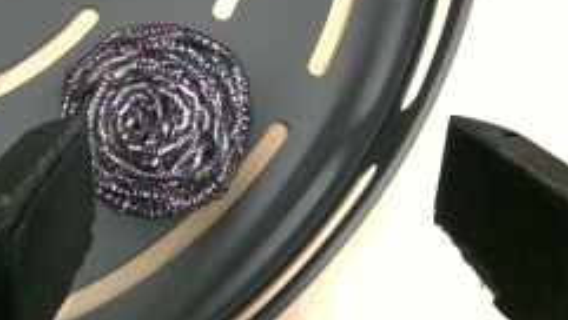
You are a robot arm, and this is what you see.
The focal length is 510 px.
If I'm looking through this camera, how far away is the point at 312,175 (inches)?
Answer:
It's 7.3 in away.
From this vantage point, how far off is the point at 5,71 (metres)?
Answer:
It's about 0.170 m away.
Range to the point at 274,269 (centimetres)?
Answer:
The camera is 17.9 cm from the point at 274,269.
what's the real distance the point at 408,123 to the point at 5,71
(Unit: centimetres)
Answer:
Close to 14.0 cm.
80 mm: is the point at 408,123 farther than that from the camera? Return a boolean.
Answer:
true
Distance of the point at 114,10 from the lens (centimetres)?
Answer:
The point at 114,10 sits about 17.8 cm away.
